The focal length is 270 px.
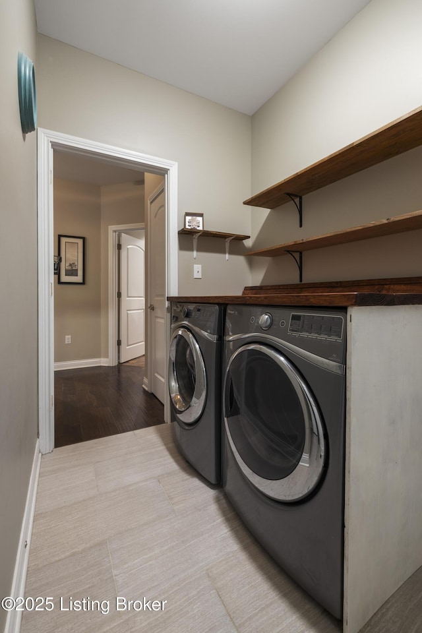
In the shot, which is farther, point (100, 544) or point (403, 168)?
point (403, 168)

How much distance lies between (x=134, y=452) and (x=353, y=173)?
2188mm

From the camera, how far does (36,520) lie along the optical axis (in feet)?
3.96

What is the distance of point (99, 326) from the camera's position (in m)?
4.19

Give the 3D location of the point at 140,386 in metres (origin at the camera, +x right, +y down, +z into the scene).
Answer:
(-0.82, 0.81, 3.13)

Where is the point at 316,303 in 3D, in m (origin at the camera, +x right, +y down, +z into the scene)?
(0.29, -0.04, 0.75)

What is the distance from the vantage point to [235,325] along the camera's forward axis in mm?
1135

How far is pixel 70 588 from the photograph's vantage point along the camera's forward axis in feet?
3.02

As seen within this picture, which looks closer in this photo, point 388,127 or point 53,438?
point 388,127

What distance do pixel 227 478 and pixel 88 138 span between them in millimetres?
2194

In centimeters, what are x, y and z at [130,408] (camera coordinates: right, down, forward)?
(-74, 85, 250)

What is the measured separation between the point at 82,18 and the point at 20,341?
195 cm

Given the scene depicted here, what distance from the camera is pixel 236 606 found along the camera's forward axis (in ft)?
2.83

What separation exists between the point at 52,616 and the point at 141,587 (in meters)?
0.27

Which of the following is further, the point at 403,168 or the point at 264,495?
the point at 403,168

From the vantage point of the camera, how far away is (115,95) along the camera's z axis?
191 cm

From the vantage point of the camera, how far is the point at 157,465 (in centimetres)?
162

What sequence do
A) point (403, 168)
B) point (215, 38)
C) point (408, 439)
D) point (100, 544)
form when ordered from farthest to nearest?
point (215, 38), point (403, 168), point (100, 544), point (408, 439)

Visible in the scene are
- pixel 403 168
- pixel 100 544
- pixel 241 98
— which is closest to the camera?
pixel 100 544

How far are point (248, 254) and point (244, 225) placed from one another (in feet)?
1.44

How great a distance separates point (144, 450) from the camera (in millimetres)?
1800

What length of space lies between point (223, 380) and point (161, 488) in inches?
28.1

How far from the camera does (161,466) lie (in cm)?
162
